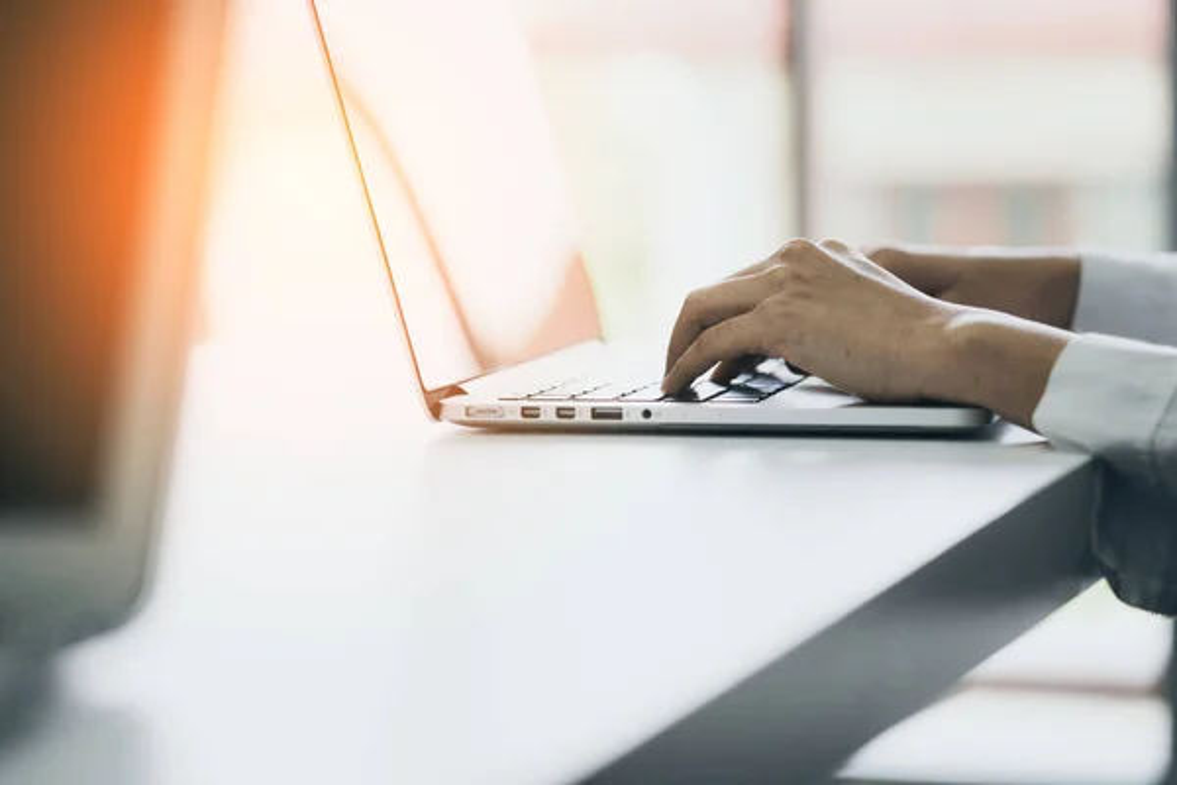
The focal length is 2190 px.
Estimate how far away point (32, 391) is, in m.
0.572
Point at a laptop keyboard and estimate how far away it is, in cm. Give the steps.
Pixel: (652, 391)
Endpoints: (503, 395), (801, 379)
Apparent span = √((801 − 503)² + (395 − 379)²) = 298 px
Physical span ≈ 12.5 cm
Distance from the camera = focal length × physical span / apparent span = 2190 × 12.5 / 298 = 91.9 cm
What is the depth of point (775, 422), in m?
0.833
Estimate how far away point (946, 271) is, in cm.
108.5
